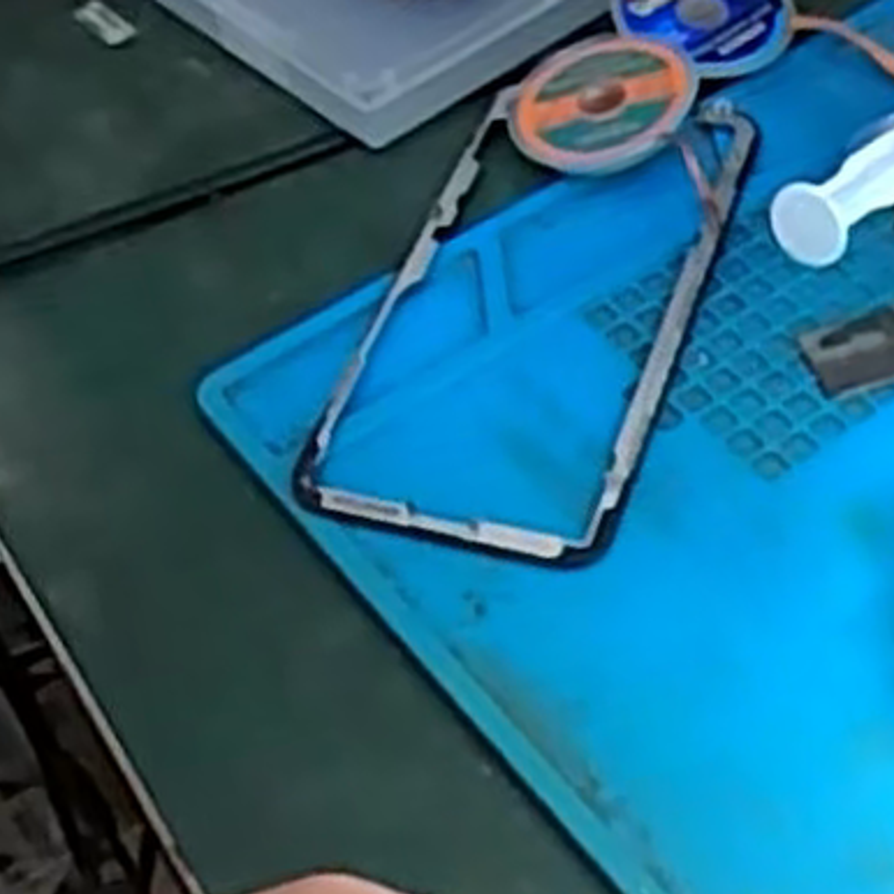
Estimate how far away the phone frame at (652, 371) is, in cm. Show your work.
Opposite edges: (716, 98), (543, 565)
Physical span ≈ 11.1 cm
Span in the image = √((716 - 543)² + (565 - 98)²) = 498 px
Focal length ≈ 1740 px
Depth = focal length × physical span / span in the image = 1740 × 11.1 / 498 = 38.8 cm
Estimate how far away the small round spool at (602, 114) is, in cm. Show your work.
Opposite edges: (510, 103), (694, 102)
Physical span ≈ 4.5 cm
Span in the image = √((694 - 510)² + (103 - 102)²) = 184 px
Depth = focal length × physical span / span in the image = 1740 × 4.5 / 184 = 42.6 cm
